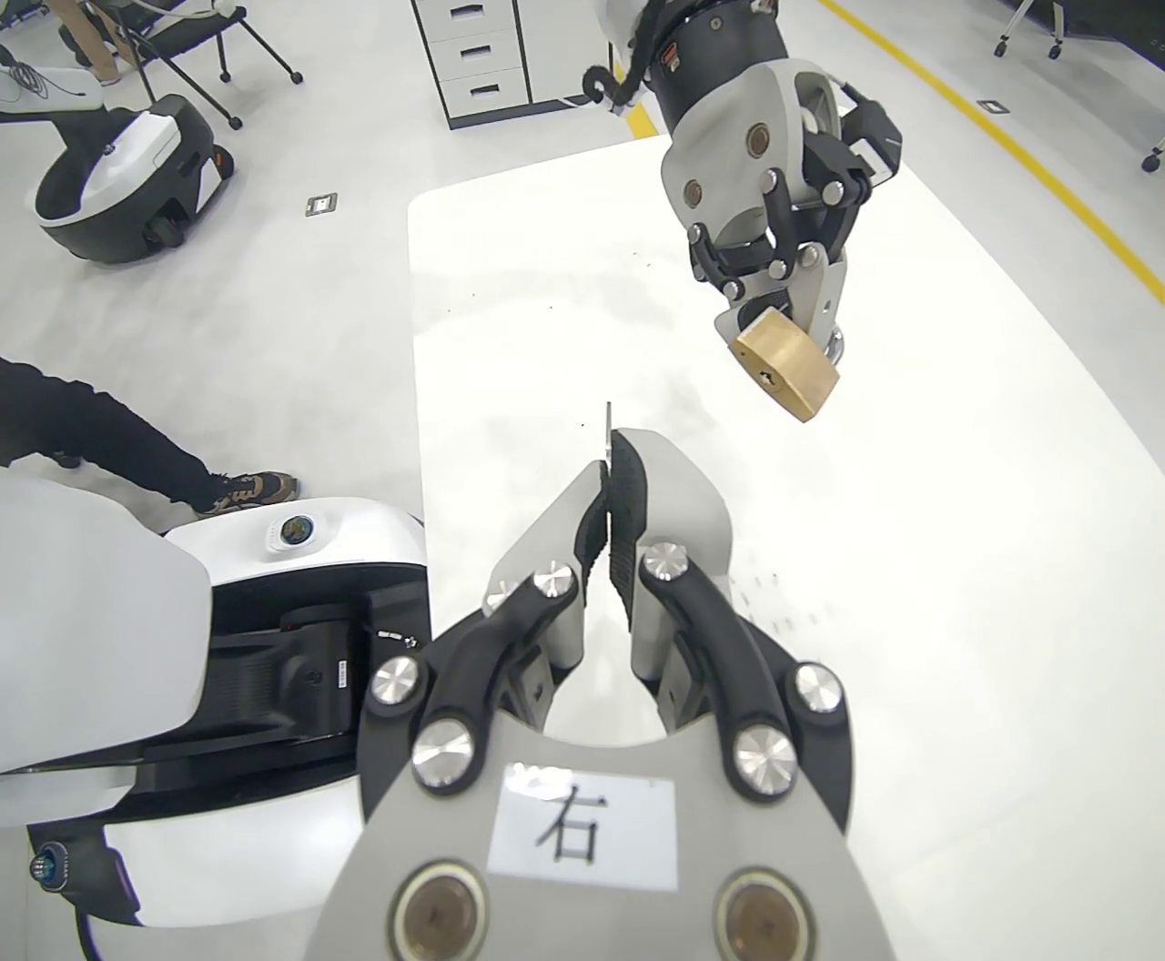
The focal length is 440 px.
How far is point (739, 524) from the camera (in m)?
0.321
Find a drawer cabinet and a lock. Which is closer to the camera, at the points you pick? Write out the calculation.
Drawer cabinet: at (476, 55), depth ~ 167.1 cm
Lock: at (788, 363), depth ~ 18.0 cm
Compare the depths: 18.0 < 167.1
Answer: lock
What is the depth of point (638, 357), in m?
0.398
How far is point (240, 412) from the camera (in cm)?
131.9
